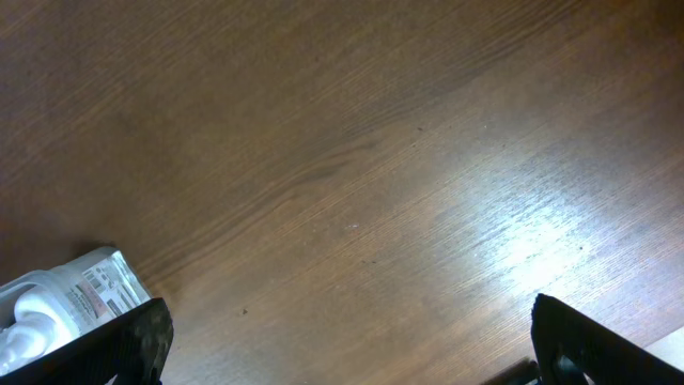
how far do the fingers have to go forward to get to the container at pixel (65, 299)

13.8 centimeters

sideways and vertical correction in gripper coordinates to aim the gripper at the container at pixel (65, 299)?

left: 21.7 centimeters, down: 12.0 centimeters

